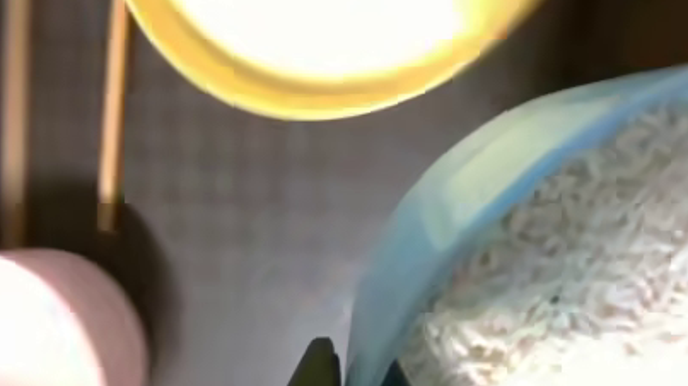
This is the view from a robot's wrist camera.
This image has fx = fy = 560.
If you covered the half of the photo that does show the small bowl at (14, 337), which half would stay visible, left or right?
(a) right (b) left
a
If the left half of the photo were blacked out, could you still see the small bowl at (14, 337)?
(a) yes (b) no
b
